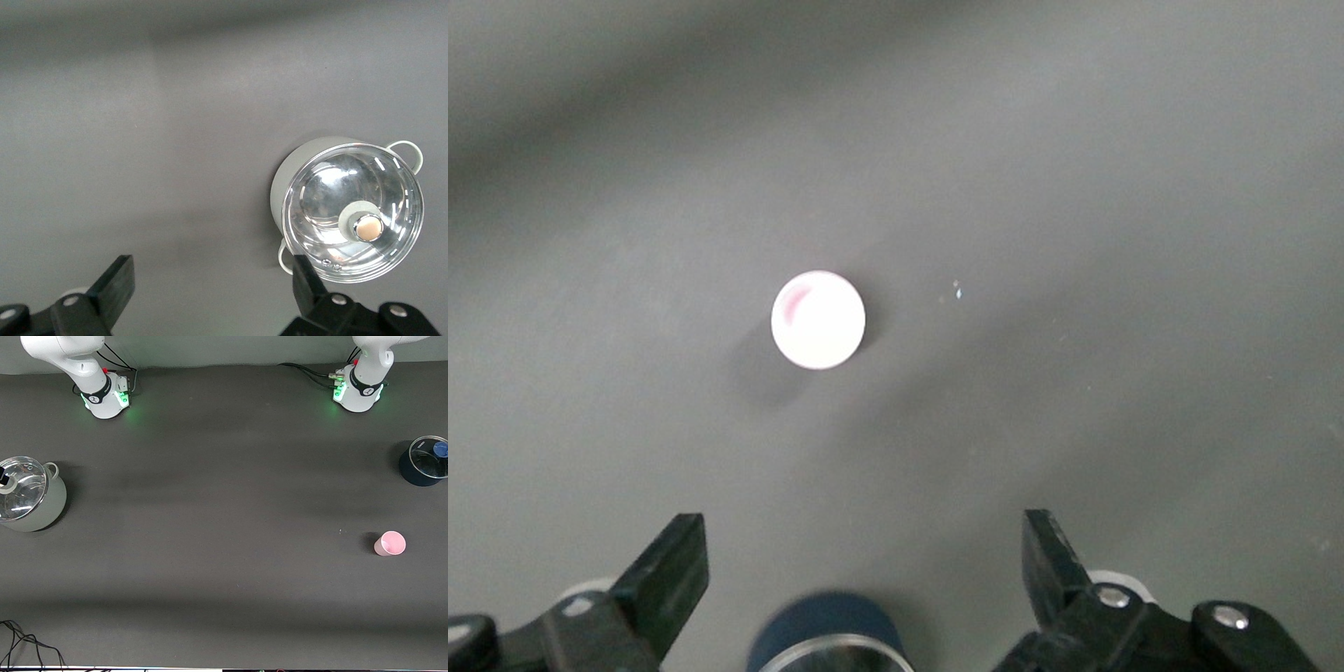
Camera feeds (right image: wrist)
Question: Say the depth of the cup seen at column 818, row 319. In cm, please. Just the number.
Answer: 47.5

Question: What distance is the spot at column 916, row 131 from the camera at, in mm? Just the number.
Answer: 523

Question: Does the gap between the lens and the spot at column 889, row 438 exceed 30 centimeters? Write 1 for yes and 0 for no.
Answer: 1

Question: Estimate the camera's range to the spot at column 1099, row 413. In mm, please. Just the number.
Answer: 596

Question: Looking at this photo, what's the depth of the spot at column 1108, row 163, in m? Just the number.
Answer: 0.570

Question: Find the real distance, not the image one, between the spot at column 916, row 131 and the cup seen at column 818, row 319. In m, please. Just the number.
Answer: 0.209

